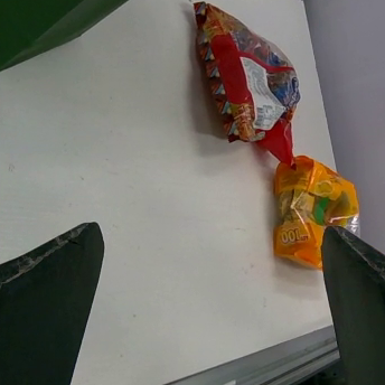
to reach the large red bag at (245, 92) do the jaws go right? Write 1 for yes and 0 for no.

1

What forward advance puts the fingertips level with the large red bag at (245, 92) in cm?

34.7

